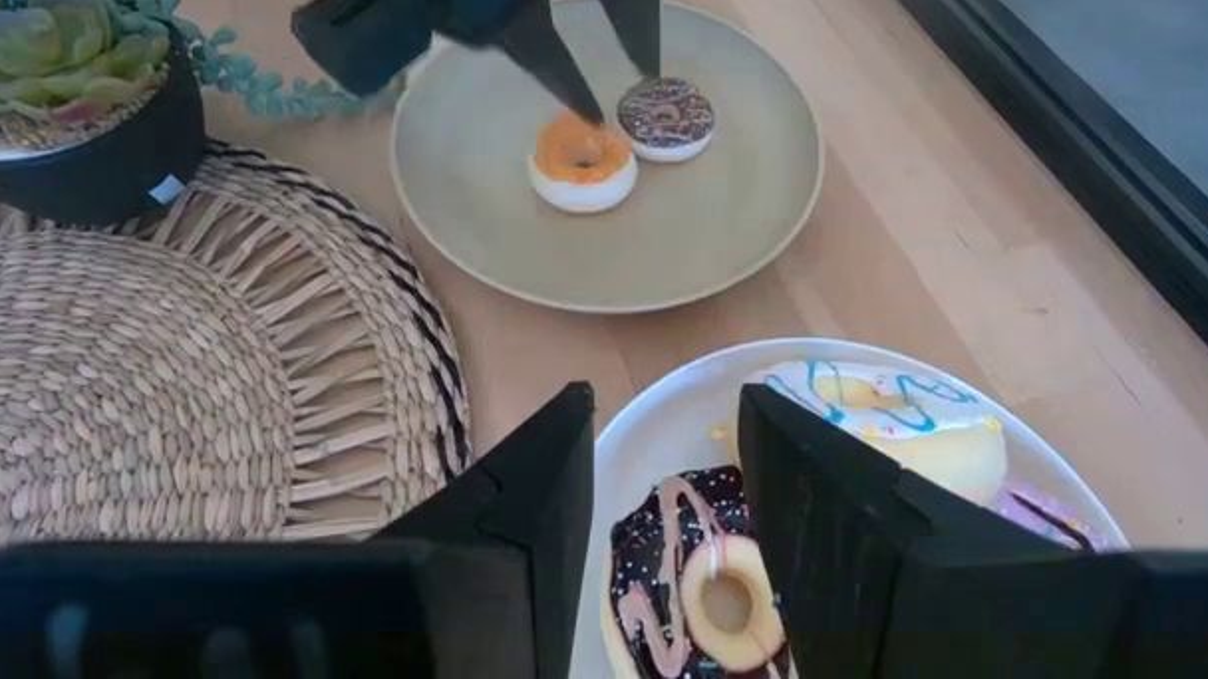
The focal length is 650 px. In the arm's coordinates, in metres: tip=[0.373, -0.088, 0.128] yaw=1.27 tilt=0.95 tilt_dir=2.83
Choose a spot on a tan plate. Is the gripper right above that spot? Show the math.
Tan plate: pixel (712, 213)
Spot straight below the gripper: (624, 572)
Gap right in the image ≈ 0.044 m
Gap up in the image ≈ 0.160 m
Image right, in the arm's axes = (cos(yaw), sin(yaw)) = (cos(1.27), sin(1.27)) = (0.296, 0.955)
Image up, in the arm's axes = (-sin(yaw), cos(yaw)) = (-0.955, 0.296)
Move = gap right * image right + gap up * image up = 0.044 * (0.296, 0.955) + 0.160 * (-0.955, 0.296) = (-0.140, 0.089) m
Target = tip + move = (0.373, -0.088) + (-0.140, 0.089) = (0.233, 0.001) m
Distance to move = sqrt((-0.140)^2 + 0.089^2) = 0.166 m
Lined up (within 0.02 m)? 0.166 >= 0.02, so no
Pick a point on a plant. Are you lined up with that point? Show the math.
Plant: pixel (50, 66)
Spot straight below the gripper: (624, 572)
Gap right in the image ≈ -0.208 m
Gap up in the image ≈ 0.157 m
Image right, in the arm's axes = (cos(yaw), sin(yaw)) = (cos(1.27), sin(1.27)) = (0.296, 0.955)
Image up, in the arm's axes = (-sin(yaw), cos(yaw)) = (-0.955, 0.296)
Move = gap right * image right + gap up * image up = -0.208 * (0.296, 0.955) + 0.157 * (-0.955, 0.296) = (-0.212, -0.152) m
Target = tip + move = (0.373, -0.088) + (-0.212, -0.152) = (0.161, -0.240) m
Distance to move = sqrt((-0.212)^2 + (-0.152)^2) = 0.261 m
Lined up (within 0.02 m)? 0.261 >= 0.02, so no
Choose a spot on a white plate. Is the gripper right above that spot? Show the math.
White plate: pixel (654, 443)
Spot straight below the gripper: (624, 572)
Gap right in the image ≈ 0.013 m
Gap up in the image ≈ 0.047 m
Image right, in the arm's axes = (cos(yaw), sin(yaw)) = (cos(1.27), sin(1.27)) = (0.296, 0.955)
Image up, in the arm's axes = (-sin(yaw), cos(yaw)) = (-0.955, 0.296)
Move = gap right * image right + gap up * image up = 0.013 * (0.296, 0.955) + 0.047 * (-0.955, 0.296) = (-0.041, 0.026) m
Target = tip + move = (0.373, -0.088) + (-0.041, 0.026) = (0.332, -0.062) m
Distance to move = sqrt((-0.041)^2 + 0.026^2) = 0.049 m
Lined up (within 0.02 m)? 0.049 >= 0.02, so no
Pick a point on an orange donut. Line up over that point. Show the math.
Orange donut: pixel (585, 151)
Spot straight below the gripper: (624, 572)
Gap right in the image ≈ -0.015 m
Gap up in the image ≈ 0.179 m
Image right, in the arm's axes = (cos(yaw), sin(yaw)) = (cos(1.27), sin(1.27)) = (0.296, 0.955)
Image up, in the arm's axes = (-sin(yaw), cos(yaw)) = (-0.955, 0.296)
Move = gap right * image right + gap up * image up = -0.015 * (0.296, 0.955) + 0.179 * (-0.955, 0.296) = (-0.175, 0.039) m
Target = tip + move = (0.373, -0.088) + (-0.175, 0.039) = (0.198, -0.049) m
Distance to move = sqrt((-0.175)^2 + 0.039^2) = 0.179 m
Lined up before the move (within 0.02 m)? 0.179 >= 0.02, so no
